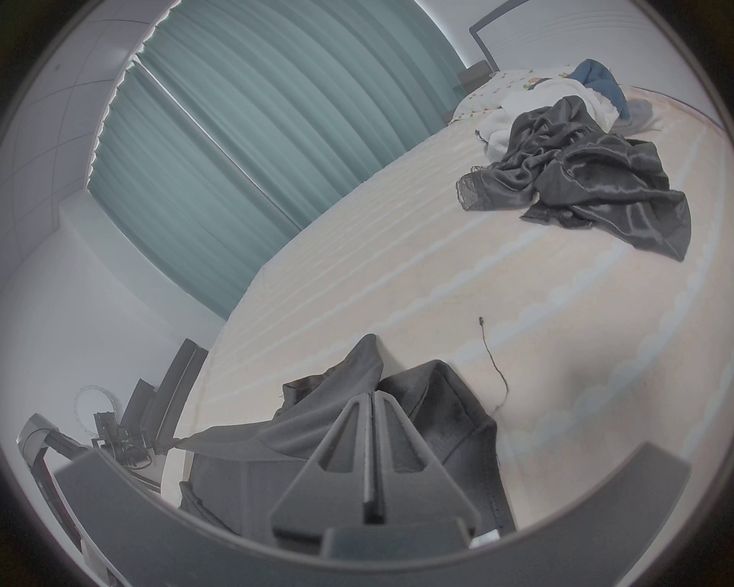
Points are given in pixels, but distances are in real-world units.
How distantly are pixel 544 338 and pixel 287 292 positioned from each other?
1.832ft

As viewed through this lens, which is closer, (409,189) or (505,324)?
(505,324)

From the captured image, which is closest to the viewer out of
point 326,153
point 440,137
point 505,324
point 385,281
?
point 505,324

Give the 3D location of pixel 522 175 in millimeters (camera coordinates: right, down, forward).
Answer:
(198, -150, 188)

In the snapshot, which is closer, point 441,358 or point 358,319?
point 441,358

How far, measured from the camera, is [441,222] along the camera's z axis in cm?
29.0

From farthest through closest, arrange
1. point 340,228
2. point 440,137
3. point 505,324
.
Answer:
point 440,137 → point 340,228 → point 505,324

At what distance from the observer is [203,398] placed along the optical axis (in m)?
0.49

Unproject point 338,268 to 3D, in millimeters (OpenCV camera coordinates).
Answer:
(-61, -54, 420)

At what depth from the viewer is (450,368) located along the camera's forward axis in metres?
0.14

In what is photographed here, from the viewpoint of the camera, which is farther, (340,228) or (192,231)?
(192,231)

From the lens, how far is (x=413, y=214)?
369 mm

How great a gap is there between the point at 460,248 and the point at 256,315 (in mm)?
633

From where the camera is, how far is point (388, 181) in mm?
684

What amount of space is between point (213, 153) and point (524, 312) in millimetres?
1914

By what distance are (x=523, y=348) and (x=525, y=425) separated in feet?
0.18

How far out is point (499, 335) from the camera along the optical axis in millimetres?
140

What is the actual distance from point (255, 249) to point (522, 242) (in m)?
1.91

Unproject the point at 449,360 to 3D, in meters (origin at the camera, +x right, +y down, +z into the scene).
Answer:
(0.069, 0.056, 0.155)

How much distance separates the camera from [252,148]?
1.10 m

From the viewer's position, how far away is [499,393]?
0.375ft

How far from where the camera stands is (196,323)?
1.86 meters

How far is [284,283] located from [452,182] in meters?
0.56
